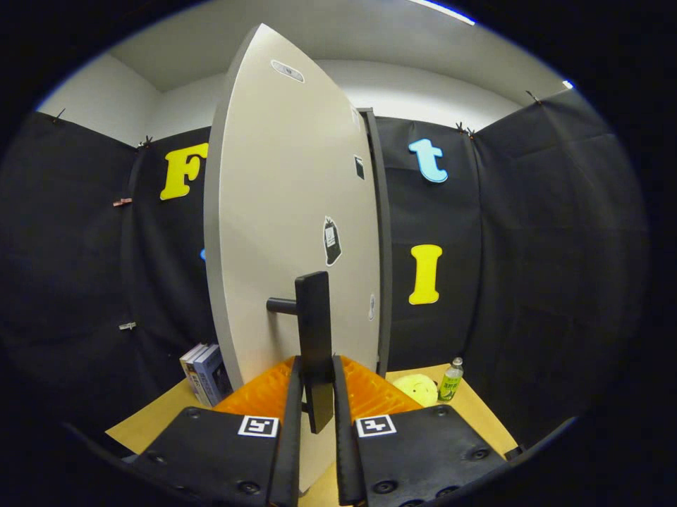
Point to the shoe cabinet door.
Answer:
(285, 232)

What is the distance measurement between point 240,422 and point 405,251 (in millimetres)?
926

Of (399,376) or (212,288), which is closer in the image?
(212,288)

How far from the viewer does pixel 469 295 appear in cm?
93.3

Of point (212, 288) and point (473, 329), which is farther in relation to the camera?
point (473, 329)

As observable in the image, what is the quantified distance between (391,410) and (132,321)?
1144 mm

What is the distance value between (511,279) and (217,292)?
3.481 ft

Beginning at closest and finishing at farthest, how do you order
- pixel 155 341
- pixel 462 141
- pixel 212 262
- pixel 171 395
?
1. pixel 212 262
2. pixel 171 395
3. pixel 155 341
4. pixel 462 141

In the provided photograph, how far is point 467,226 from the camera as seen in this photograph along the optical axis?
3.048ft

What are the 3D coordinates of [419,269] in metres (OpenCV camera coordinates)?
(0.339, 0.073, 0.926)

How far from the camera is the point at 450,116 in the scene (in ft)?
3.057

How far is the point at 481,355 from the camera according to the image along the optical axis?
2.822ft

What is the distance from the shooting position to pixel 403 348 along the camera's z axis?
0.932 metres

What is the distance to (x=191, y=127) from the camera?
0.842m

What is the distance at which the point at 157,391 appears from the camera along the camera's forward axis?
2.111 ft

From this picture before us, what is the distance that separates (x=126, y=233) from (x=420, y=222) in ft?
4.315

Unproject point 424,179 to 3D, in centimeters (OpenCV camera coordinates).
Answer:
(38.2, -37.4, 91.9)

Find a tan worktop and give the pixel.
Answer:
(477, 412)

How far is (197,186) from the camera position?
32.39 inches
